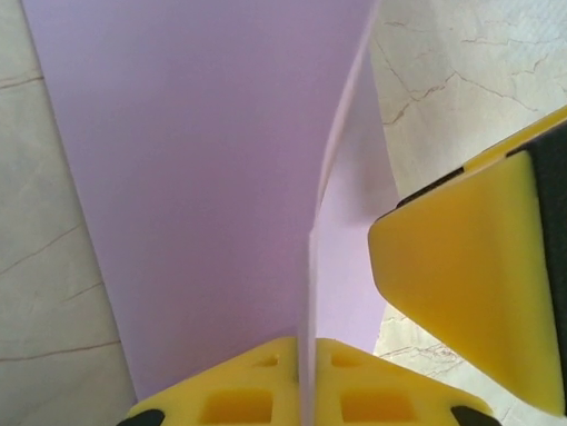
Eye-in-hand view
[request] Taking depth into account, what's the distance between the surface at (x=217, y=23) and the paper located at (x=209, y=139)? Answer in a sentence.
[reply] The direct distance between the surface at (x=217, y=23) and the paper located at (x=209, y=139) works out to 29 millimetres.
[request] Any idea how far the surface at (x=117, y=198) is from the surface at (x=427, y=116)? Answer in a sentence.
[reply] The surface at (x=117, y=198) and the surface at (x=427, y=116) sit about 118 millimetres from each other.
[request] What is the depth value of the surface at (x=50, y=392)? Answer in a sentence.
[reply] Relative to the camera, the surface at (x=50, y=392) sits at a depth of 79 millimetres.
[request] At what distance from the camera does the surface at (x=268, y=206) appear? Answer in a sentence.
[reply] The surface at (x=268, y=206) appears at a camera distance of 113 millimetres.
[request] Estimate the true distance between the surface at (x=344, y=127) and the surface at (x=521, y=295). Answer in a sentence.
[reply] A straight line from the surface at (x=344, y=127) to the surface at (x=521, y=295) would be 87 millimetres long.
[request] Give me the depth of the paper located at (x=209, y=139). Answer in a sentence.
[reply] The range from the camera to the paper located at (x=209, y=139) is 102 millimetres.
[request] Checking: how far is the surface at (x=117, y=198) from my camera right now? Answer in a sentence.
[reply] The depth of the surface at (x=117, y=198) is 87 millimetres.
